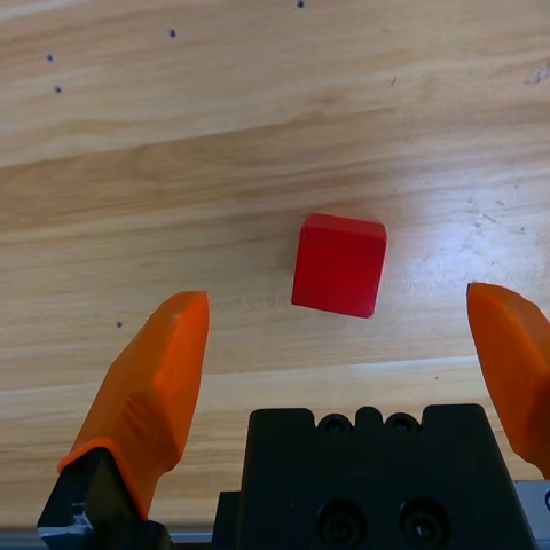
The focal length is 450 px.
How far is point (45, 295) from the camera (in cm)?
27.7
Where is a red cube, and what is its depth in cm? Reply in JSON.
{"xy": [340, 254], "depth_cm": 20.5}
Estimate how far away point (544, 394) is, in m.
0.095
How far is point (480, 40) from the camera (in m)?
0.214
